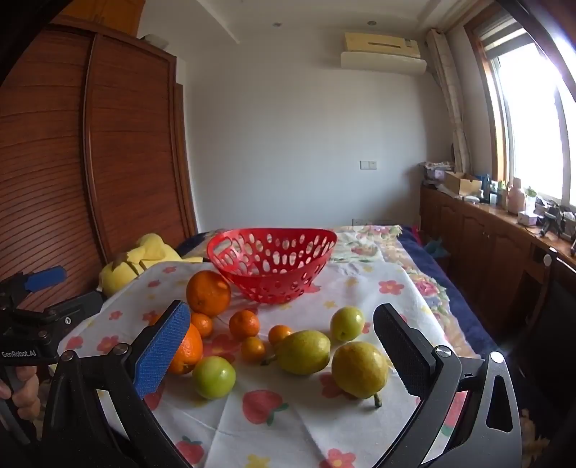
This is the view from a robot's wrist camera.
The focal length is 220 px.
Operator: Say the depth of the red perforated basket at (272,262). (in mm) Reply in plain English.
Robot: The distance between the lens and the red perforated basket at (272,262) is 507 millimeters.
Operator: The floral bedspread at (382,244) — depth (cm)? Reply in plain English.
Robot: Along the camera's viewing axis, the floral bedspread at (382,244) is 123.1 centimeters out.
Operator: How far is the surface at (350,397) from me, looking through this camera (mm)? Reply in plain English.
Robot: Along the camera's viewing axis, the surface at (350,397) is 195 millimeters out.
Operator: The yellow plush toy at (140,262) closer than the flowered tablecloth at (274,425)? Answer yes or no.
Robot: No
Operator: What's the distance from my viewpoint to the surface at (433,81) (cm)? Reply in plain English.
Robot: From where the picture was taken, the surface at (433,81) is about 148.0 centimeters away.
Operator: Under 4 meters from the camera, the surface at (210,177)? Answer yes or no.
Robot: Yes
